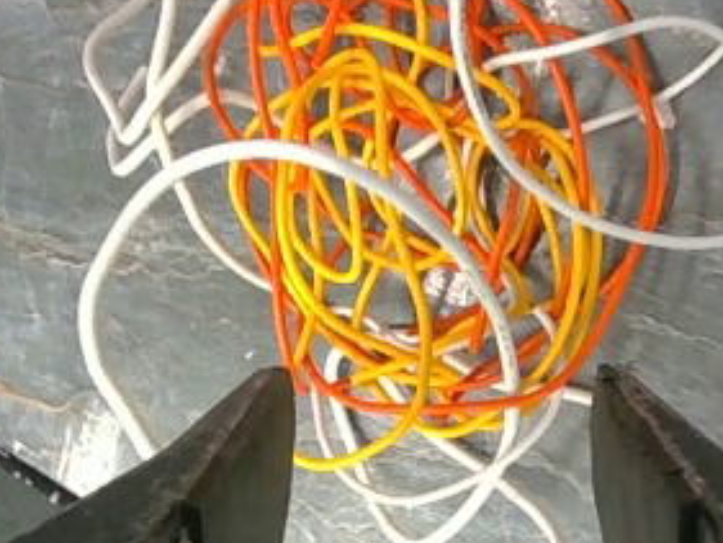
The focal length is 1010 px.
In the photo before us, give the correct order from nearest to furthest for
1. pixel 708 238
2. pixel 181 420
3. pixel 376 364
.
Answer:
pixel 708 238 → pixel 376 364 → pixel 181 420

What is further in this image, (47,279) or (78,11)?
(47,279)

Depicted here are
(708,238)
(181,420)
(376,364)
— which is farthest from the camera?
(181,420)

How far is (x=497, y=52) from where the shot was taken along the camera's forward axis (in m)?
0.191

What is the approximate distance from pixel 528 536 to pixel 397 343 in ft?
0.166

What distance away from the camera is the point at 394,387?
0.212m

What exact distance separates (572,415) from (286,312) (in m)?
0.066

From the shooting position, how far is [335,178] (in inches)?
8.10

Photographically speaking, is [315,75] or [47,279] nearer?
[315,75]

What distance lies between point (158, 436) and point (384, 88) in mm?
114

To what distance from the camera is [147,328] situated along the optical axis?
25.3 centimetres

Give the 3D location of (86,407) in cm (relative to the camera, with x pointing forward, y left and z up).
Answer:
(26.8, 7.1, -3.5)

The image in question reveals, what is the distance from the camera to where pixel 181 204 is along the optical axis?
0.790 ft

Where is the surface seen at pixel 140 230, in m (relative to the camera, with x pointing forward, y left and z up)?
(0.248, 0.053, 0.010)

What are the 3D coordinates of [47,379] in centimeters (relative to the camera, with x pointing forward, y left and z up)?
(27.2, 8.2, -2.8)

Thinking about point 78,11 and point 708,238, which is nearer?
point 708,238

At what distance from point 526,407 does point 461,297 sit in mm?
27

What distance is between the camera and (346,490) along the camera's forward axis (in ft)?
0.767

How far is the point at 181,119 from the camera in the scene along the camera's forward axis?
0.233 m

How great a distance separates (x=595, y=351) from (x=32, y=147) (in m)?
0.150

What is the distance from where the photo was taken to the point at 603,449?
5.12 inches

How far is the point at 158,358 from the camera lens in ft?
0.829

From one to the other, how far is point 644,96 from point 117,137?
0.125 metres
